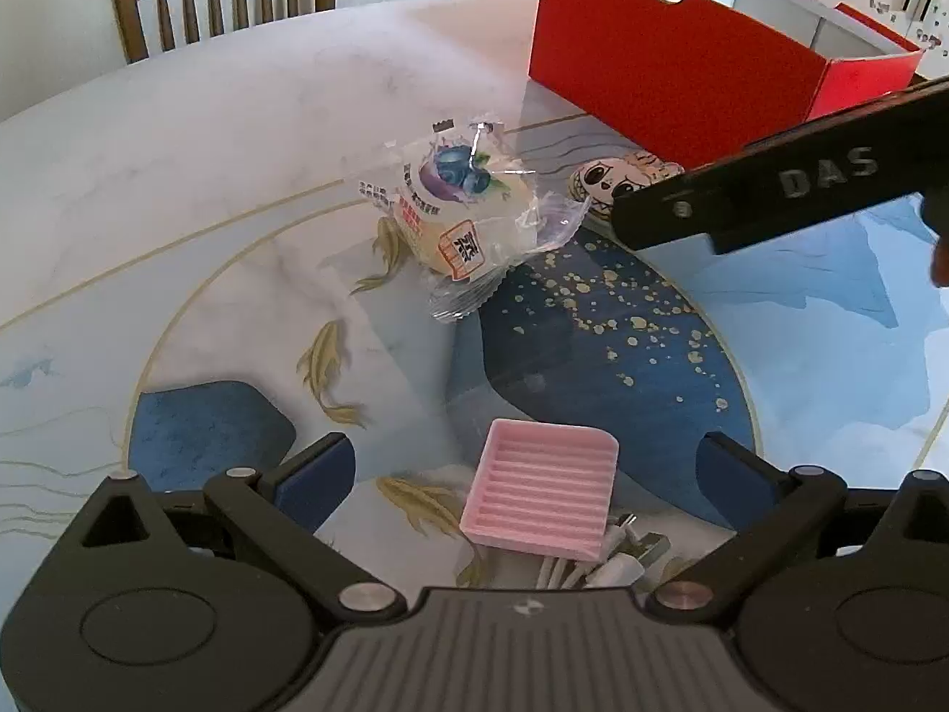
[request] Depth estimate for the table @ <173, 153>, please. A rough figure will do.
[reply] Approximately 28 cm.
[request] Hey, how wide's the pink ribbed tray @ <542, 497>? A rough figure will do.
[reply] 4 cm wide.
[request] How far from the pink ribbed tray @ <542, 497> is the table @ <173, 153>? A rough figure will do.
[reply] It comes to 31 cm.
